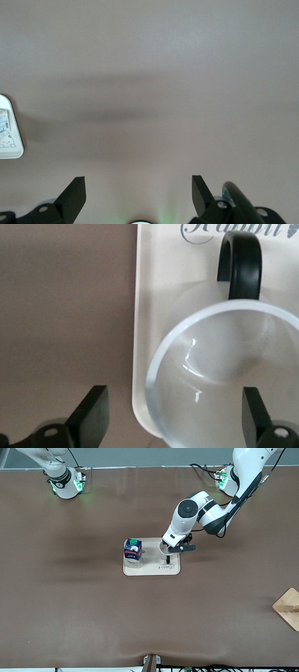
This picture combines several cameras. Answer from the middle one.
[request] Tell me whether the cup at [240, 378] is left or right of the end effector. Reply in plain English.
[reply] For alignment with the cup at [240, 378], the direction of travel is right.
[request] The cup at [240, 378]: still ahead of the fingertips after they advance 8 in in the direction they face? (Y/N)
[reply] N.
